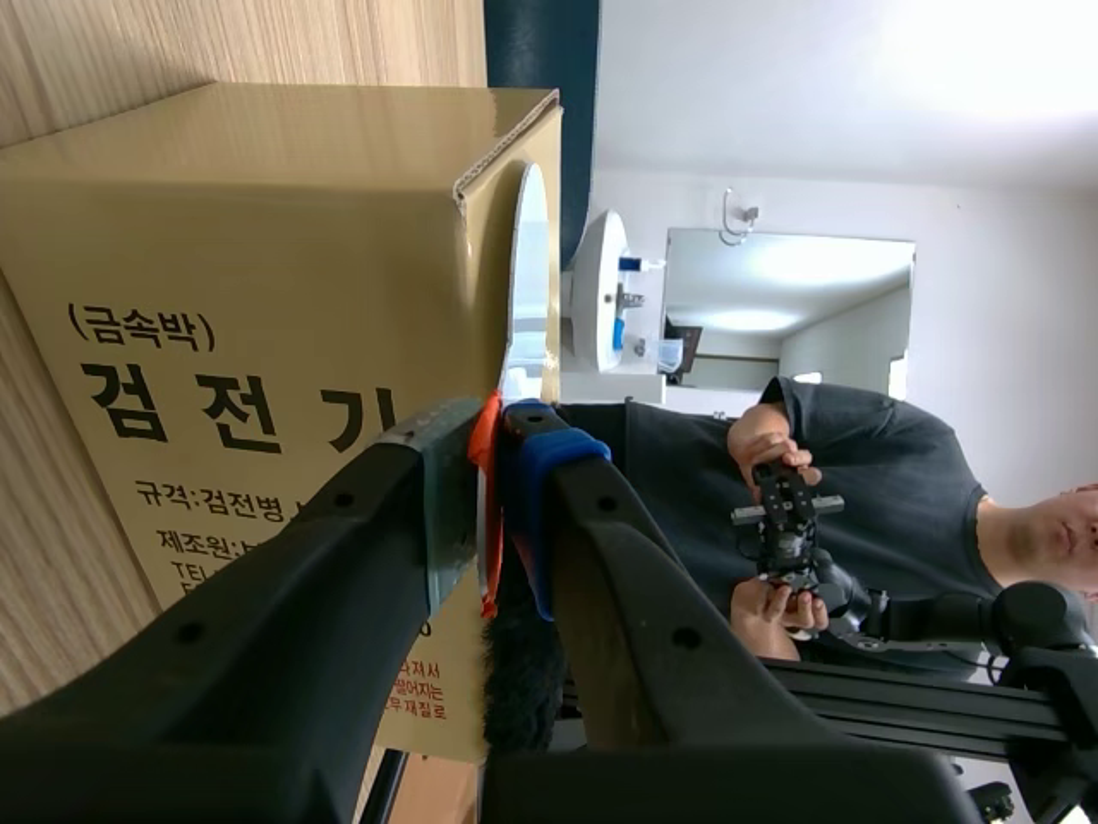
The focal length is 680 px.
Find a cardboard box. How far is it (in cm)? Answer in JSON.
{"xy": [259, 224], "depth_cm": 11.9}
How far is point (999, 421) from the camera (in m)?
2.500
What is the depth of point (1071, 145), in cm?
212.9
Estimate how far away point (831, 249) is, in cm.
260.3
